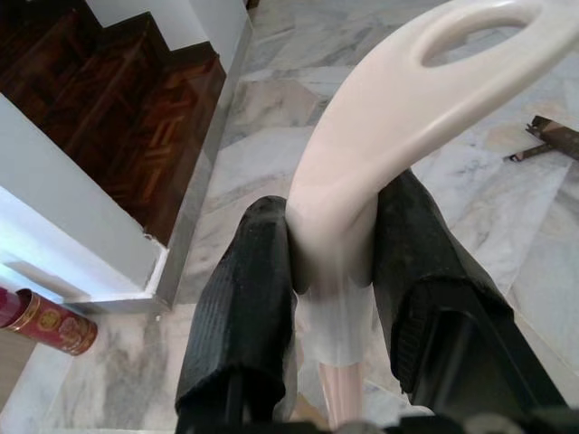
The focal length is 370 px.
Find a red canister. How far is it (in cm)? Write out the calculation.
Pixel: (31, 316)
Opposite edges: (37, 340), (51, 302)
Apparent size = sqrt((51 - 37)**2 + (340 - 302)**2) = 40 px
Real size ~ 9.6 cm
Distance from the camera = focal length * real size / apparent size = 370 * 9.6 / 40 = 88.8 cm
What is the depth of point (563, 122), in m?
0.990
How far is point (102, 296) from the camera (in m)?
0.979
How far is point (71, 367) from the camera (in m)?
0.987
